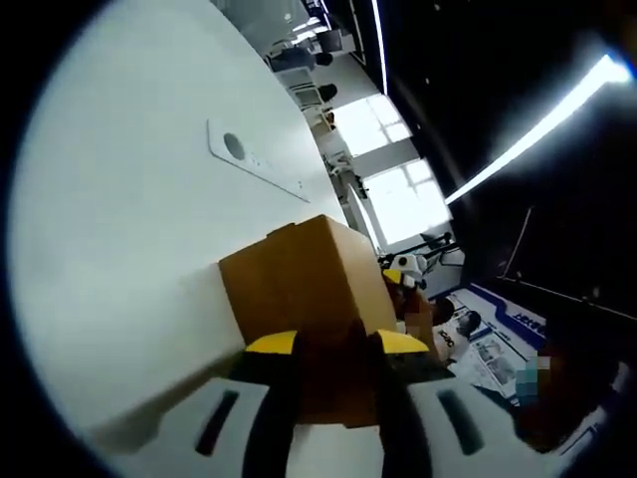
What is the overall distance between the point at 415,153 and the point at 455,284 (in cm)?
344.1

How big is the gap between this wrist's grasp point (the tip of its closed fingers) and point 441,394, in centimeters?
8.4

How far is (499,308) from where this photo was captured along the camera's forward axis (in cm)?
309.6

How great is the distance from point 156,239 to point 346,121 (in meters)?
5.775

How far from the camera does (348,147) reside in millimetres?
4930

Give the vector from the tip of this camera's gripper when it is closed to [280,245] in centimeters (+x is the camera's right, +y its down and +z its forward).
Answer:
(-3.2, -4.8, 1.1)

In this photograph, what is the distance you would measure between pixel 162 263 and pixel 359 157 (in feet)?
17.451

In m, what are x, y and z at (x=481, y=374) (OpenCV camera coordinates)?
(2.183, 1.942, 2.012)

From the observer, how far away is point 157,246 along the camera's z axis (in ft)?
0.352

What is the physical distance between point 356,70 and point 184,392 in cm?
694.9

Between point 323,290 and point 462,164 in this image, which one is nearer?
point 323,290

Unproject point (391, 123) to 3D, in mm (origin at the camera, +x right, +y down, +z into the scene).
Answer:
(1578, -3142, 4778)

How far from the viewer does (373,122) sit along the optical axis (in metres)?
4.838

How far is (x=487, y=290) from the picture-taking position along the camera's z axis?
3.799m

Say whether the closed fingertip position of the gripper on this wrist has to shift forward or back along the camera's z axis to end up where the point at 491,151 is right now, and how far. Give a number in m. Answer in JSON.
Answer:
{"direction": "forward", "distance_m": 2.277}

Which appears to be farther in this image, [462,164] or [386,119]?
[386,119]

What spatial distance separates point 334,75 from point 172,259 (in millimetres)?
6713

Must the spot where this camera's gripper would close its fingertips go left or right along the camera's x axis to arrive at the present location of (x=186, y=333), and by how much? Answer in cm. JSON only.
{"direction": "left", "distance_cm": 9.7}

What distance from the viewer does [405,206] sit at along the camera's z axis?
4848 millimetres

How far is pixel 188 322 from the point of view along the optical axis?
0.370ft

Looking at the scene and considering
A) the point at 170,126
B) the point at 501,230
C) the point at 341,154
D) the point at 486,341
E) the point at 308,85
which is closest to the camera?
the point at 170,126

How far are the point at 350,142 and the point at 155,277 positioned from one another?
18.016 feet

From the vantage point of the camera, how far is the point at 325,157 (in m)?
4.649

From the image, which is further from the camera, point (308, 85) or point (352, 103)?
point (352, 103)

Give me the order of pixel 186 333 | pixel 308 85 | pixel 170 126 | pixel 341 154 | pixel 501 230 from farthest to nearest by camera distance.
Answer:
pixel 341 154, pixel 501 230, pixel 308 85, pixel 170 126, pixel 186 333

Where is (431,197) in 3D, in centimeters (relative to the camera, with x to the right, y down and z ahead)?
(247.7, -111.4, 474.2)

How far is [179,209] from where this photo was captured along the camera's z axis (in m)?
0.135
